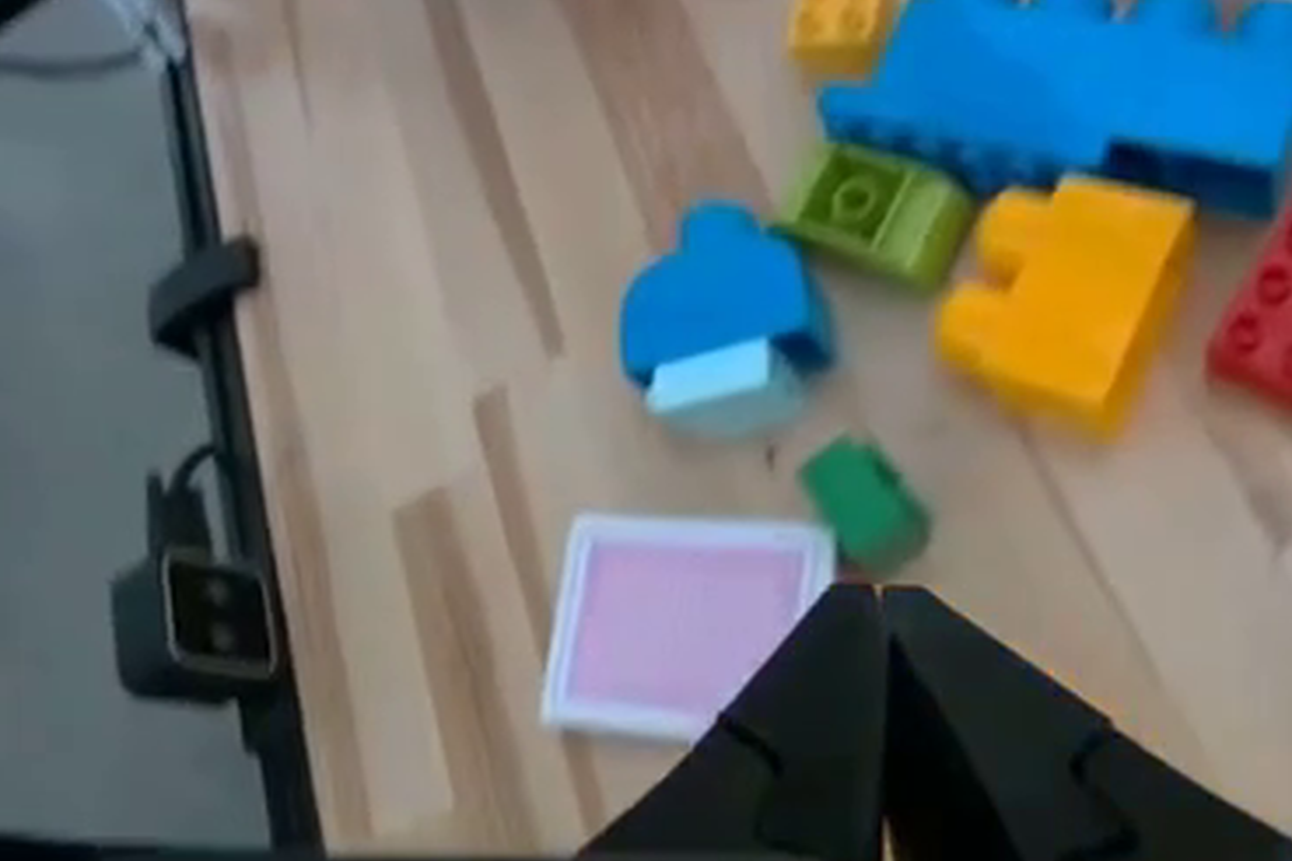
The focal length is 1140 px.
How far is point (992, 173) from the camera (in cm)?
35.3
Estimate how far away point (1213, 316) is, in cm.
33.3
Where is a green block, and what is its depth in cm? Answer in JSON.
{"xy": [880, 208], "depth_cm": 36.5}
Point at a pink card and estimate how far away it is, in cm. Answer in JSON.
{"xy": [684, 593], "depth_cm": 34.7}
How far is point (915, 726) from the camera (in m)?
0.085
